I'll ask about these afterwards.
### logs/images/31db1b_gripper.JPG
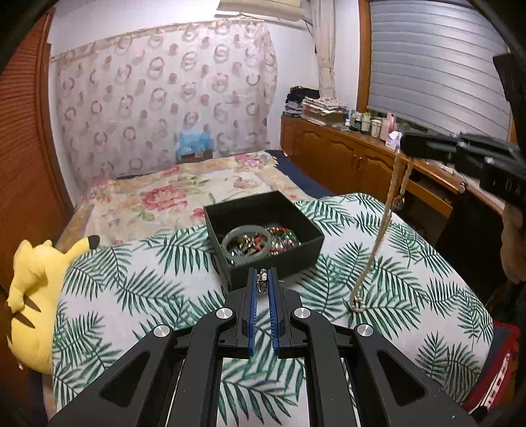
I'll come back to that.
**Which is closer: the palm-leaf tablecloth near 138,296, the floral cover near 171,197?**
The palm-leaf tablecloth.

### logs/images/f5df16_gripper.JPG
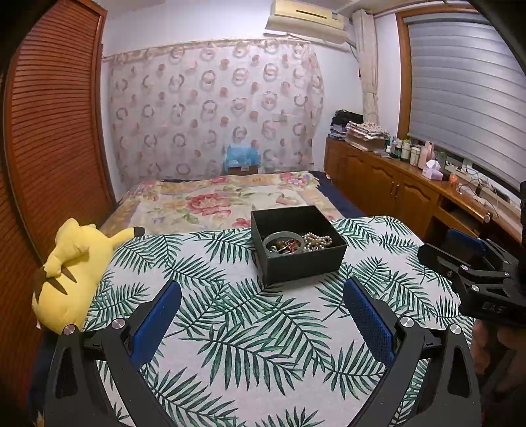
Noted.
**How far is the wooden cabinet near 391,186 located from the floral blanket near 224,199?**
About 123.3 centimeters.

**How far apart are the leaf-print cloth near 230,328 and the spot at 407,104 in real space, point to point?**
About 218.3 centimeters.

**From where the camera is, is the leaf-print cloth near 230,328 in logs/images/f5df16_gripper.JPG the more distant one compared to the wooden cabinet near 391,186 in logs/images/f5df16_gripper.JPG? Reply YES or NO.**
NO.

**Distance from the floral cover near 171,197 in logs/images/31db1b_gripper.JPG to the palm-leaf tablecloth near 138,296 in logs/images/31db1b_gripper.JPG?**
About 85.8 centimeters.

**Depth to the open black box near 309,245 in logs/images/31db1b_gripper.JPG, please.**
About 24.2 centimeters.

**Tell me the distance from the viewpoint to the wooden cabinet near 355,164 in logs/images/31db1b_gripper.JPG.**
About 137.0 centimeters.

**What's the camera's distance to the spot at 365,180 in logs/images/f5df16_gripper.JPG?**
About 162.0 centimeters.

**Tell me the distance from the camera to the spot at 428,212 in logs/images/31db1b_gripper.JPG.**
About 114.1 centimeters.

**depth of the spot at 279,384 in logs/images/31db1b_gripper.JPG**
About 15.5 centimeters.

